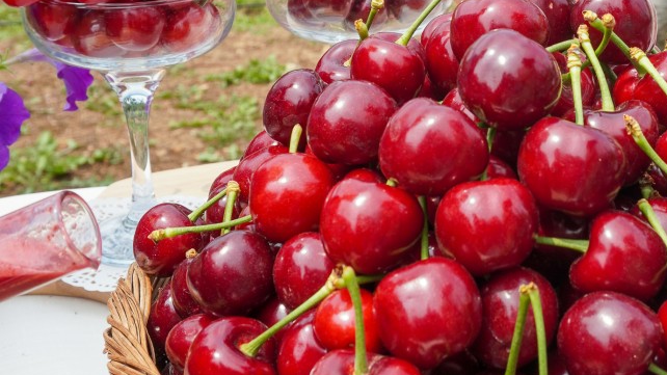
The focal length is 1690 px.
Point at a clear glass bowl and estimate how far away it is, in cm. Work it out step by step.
Location: (132, 73)
Opposite edges: (115, 266), (137, 3)
Apparent size = √((137 − 115)² + (266 − 3)²) = 264 px
Real size ≈ 9.4 cm
Depth = focal length × real size / apparent size = 1690 × 9.4 / 264 = 60.2 cm
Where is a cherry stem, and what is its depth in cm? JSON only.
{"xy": [540, 360], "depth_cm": 36.0}
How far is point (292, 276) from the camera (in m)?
0.408
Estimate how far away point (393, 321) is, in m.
0.374
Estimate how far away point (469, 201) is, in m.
0.380
